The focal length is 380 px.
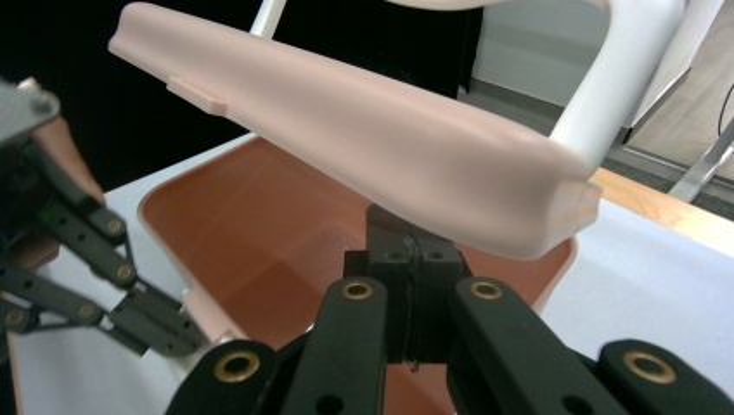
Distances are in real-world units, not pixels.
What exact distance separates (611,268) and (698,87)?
2.111m

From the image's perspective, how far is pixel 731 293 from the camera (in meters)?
0.304

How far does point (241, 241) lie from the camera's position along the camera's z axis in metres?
0.306

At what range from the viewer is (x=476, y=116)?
0.227ft

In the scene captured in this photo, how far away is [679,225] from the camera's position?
38.5 cm

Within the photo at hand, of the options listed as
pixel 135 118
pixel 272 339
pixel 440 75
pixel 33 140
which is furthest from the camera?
pixel 440 75

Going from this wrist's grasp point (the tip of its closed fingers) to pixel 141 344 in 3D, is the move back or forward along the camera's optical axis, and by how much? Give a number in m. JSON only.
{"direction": "forward", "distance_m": 0.055}

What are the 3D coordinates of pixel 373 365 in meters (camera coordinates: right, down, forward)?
(0.001, 0.022, 0.053)

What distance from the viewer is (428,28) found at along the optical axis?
133.7 cm

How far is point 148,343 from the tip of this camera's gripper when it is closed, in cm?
13.1

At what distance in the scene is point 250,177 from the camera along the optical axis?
284mm

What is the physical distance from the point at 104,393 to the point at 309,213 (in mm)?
205

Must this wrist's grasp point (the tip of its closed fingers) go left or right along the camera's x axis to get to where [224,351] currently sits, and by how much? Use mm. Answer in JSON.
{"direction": "left", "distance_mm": 31}

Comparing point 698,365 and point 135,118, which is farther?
point 135,118

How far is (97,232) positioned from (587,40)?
1688 mm

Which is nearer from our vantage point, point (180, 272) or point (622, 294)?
point (180, 272)

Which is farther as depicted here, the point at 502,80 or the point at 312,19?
the point at 502,80

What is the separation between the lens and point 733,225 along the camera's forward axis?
382 mm

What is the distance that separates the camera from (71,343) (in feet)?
0.983

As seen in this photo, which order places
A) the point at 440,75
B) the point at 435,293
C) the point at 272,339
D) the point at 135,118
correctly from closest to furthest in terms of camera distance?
the point at 435,293 < the point at 272,339 < the point at 135,118 < the point at 440,75

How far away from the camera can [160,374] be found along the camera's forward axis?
0.277 meters

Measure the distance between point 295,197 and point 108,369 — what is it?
193 millimetres

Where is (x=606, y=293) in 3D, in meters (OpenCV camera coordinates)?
(0.199, 0.071, 0.309)

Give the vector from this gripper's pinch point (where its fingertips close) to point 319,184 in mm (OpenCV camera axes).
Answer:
(-51, -27, 230)

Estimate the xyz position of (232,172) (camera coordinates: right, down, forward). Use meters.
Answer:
(-0.096, -0.025, 0.270)

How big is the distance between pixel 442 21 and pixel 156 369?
1375mm

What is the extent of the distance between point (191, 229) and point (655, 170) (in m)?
1.652
